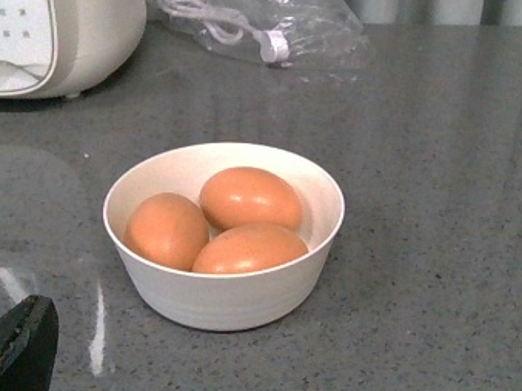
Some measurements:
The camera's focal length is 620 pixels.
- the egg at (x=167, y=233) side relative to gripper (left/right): Left.
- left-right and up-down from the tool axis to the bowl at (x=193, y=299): Left: 0.031 m / down: 0.113 m.
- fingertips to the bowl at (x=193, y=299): 0.176 m.
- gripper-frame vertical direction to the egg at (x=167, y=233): Down.
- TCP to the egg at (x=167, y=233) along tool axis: 0.164 m.
